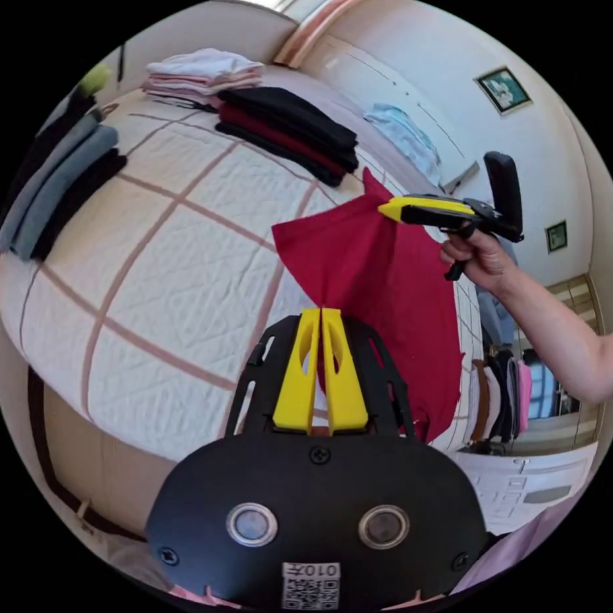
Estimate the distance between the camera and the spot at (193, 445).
Approximately 23.0 cm.
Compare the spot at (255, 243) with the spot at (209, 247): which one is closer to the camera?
The spot at (209, 247).
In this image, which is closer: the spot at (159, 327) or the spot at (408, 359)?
The spot at (159, 327).
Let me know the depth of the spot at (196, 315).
Approximately 28.3 cm.
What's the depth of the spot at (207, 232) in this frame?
Approximately 31.7 cm.
